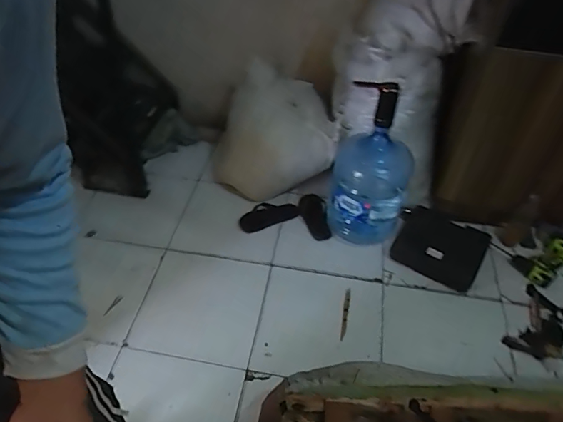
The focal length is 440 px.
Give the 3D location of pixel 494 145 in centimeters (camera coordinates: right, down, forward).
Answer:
(73.4, -22.7, 154.4)

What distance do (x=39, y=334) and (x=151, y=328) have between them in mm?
1013

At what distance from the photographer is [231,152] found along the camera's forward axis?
1761mm

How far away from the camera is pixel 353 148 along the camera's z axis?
4.842 ft

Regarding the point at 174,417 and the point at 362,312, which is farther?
the point at 362,312

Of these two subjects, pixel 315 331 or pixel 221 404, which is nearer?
pixel 221 404

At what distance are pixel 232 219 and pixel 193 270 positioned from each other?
249mm

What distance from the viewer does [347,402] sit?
109.5cm

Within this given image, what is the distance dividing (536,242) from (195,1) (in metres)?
1.572

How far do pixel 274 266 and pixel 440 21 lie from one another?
967mm

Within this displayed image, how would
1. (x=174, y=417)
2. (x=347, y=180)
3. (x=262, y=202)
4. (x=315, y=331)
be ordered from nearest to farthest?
1. (x=174, y=417)
2. (x=315, y=331)
3. (x=347, y=180)
4. (x=262, y=202)

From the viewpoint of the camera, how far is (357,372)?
1195 mm

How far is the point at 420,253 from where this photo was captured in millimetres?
1538

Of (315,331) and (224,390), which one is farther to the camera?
(315,331)

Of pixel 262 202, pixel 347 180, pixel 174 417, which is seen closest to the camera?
pixel 174 417

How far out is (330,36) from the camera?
154.7cm

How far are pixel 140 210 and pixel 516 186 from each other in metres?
1.351

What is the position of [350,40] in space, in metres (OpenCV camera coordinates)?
(0.230, -0.578, 1.506)

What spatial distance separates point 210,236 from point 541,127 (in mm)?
1160

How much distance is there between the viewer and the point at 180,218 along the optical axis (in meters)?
1.685

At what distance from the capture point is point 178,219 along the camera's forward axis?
1686mm

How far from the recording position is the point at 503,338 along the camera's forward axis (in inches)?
53.64

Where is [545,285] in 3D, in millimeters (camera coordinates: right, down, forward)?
(879, 249, 1492)
